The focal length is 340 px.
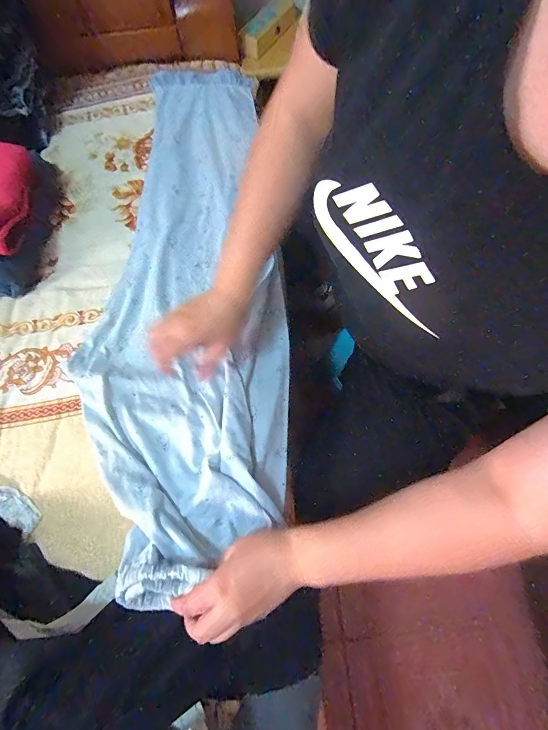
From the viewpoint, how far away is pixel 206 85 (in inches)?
27.22

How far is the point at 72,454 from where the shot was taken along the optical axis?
454 millimetres

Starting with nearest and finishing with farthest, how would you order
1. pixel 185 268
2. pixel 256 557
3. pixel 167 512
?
1. pixel 256 557
2. pixel 167 512
3. pixel 185 268

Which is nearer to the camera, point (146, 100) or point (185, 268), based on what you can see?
point (185, 268)

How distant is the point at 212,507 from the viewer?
40.4 cm

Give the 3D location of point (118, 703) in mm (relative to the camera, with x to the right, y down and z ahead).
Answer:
(-153, 334, 339)

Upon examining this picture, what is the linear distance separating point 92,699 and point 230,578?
0.19m

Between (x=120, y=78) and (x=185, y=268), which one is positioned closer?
(x=185, y=268)

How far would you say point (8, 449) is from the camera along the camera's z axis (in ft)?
1.54

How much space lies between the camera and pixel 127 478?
0.41m

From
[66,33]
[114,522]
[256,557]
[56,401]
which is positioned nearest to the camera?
[256,557]

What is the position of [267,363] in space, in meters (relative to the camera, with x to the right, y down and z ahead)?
(-0.010, -0.002, 0.509)

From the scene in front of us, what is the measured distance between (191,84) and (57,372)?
626 mm

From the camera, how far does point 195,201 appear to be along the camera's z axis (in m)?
0.60

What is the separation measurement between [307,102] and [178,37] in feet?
2.25

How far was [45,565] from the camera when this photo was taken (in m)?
0.42

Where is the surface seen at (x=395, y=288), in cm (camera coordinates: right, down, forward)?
(9.3, -5.8, 26.2)

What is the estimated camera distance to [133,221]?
1.954 feet

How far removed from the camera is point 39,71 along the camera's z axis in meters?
0.64

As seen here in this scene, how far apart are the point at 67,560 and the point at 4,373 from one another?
277 millimetres

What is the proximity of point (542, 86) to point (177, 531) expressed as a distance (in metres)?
0.45
